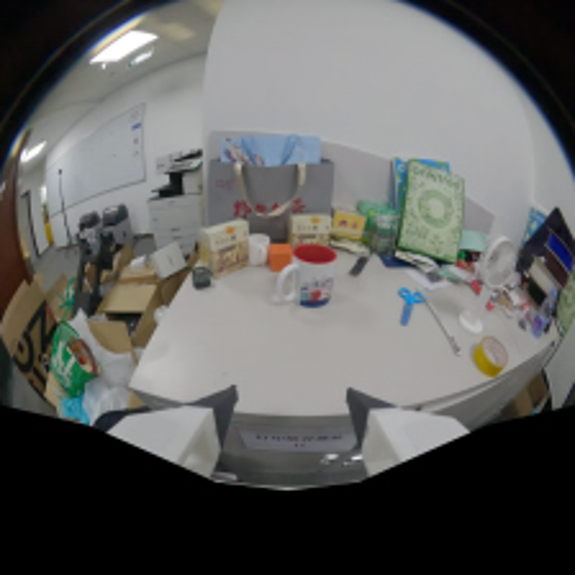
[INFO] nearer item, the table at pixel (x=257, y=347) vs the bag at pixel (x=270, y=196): table
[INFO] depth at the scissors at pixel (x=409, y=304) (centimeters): 42.2
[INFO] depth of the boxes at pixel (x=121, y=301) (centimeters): 125.7
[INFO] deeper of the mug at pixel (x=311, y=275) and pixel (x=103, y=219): pixel (x=103, y=219)
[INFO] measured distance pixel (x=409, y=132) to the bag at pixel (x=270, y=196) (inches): 20.4
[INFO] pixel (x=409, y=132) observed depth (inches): 19.8
